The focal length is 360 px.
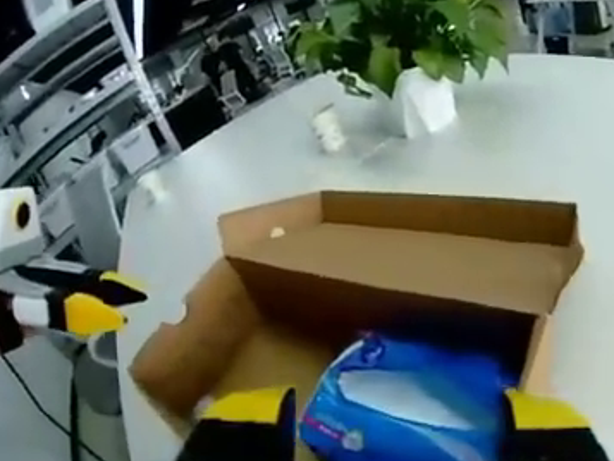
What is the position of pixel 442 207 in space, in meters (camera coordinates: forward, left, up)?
(0.337, -0.132, 0.023)

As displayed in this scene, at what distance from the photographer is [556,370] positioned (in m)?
0.200

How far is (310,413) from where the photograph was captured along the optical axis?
220mm

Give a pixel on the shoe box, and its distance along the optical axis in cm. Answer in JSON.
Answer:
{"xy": [398, 281], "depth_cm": 23.4}

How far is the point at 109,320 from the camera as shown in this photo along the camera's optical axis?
229mm

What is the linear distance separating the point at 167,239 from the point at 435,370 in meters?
0.663

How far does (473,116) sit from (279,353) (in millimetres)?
537

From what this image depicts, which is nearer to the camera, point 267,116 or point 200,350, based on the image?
point 200,350

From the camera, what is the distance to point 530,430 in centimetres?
6.9

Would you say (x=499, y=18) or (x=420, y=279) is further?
(x=499, y=18)

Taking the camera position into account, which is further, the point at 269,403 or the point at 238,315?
the point at 238,315

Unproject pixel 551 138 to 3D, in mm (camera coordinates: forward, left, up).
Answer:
(431, -351, 138)

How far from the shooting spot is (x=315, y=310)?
30.6 centimetres

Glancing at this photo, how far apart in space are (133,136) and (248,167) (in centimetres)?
148.3

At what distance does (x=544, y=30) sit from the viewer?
2.874 meters

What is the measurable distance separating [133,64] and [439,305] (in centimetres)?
213.3

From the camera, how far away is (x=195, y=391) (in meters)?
0.322

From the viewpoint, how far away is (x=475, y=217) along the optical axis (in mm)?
315
